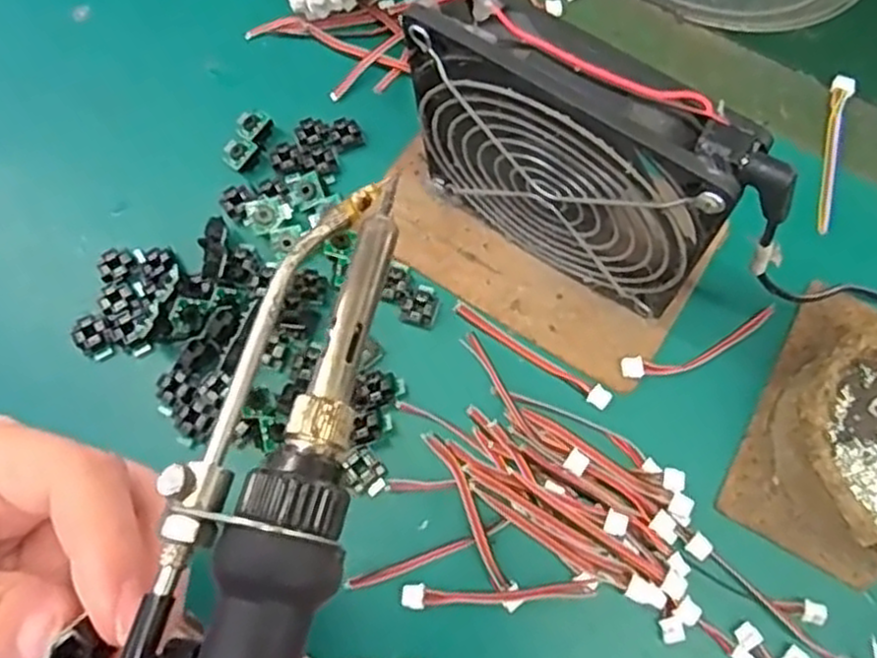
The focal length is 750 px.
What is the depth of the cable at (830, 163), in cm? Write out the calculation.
Endpoints: (846, 76), (817, 233)
True size ≈ 7.6 cm
Apparent size = sqrt((846 - 817)^2 + (233 - 76)^2) = 160 px
Depth = focal length * true size / apparent size = 750 * 7.6 / 160 = 35.6 cm
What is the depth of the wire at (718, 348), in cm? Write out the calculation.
Endpoints: (621, 372), (770, 317)
True size ≈ 6.7 cm
Apparent size = sqrt((770 - 621)^2 + (372 - 317)^2) = 159 px
Depth = focal length * true size / apparent size = 750 * 6.7 / 159 = 31.6 cm
